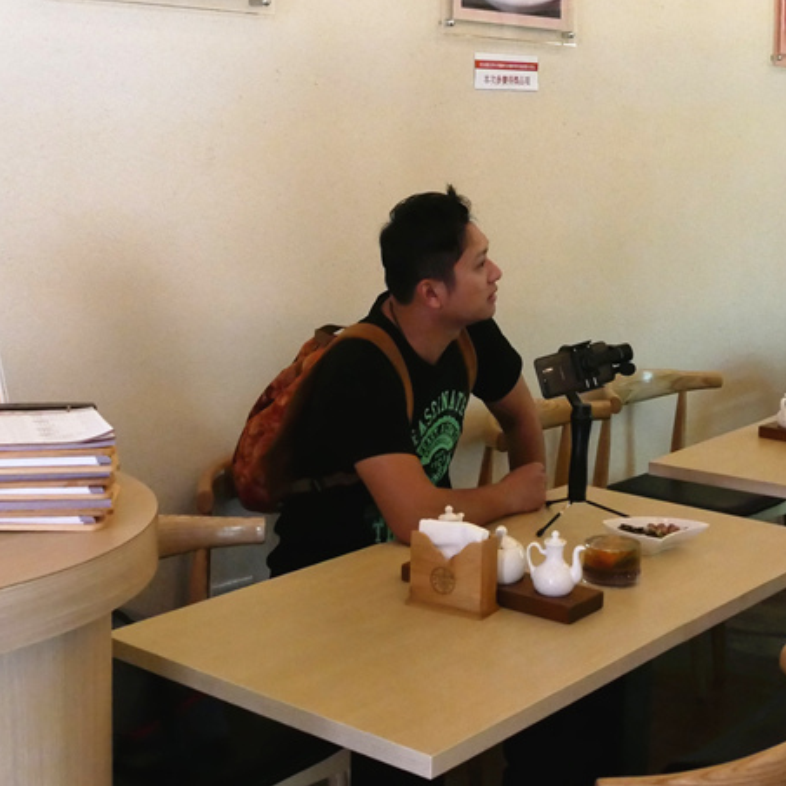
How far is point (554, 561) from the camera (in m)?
2.25
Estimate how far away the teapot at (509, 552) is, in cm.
223.3
